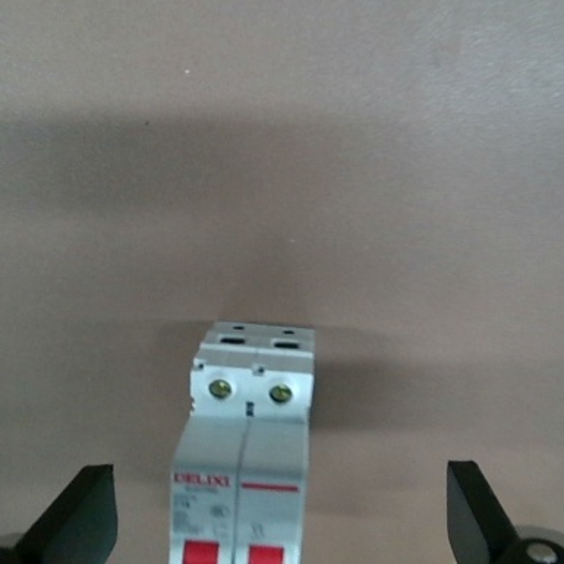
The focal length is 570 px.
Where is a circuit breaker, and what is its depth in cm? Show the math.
Pixel: (239, 485)
Endpoints: (174, 466), (307, 475)
Size in pixels = sqrt((307 - 174)**2 + (475 - 466)**2) = 133 px
Actual size ~ 3.5 cm
Depth = focal length * actual size / size in pixels = 570 * 3.5 / 133 = 15.0 cm
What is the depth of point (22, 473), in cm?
21.9
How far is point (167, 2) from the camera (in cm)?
17.5
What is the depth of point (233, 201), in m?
0.191
